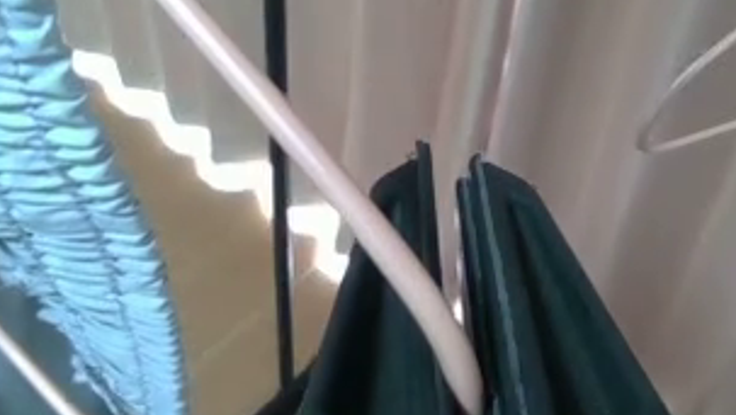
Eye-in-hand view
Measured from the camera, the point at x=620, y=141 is 89.9cm away.
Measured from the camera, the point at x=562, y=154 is 96.3cm away.
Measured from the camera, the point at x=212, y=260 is 134.0cm away.
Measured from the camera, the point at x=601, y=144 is 92.0cm away.
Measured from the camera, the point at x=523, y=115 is 94.8cm away.
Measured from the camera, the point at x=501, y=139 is 100.2cm away.
